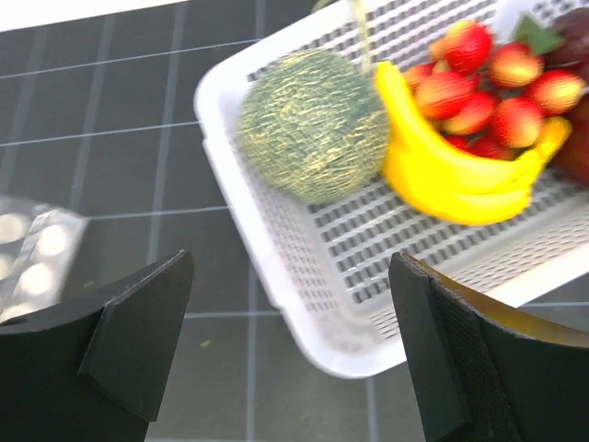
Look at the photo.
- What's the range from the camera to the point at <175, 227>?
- 37.4 centimeters
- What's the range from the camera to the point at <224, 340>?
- 33.2 centimeters
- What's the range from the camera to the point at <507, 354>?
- 6.9 centimeters
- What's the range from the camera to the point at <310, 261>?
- 29.6 centimeters
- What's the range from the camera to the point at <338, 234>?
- 33.9 centimeters
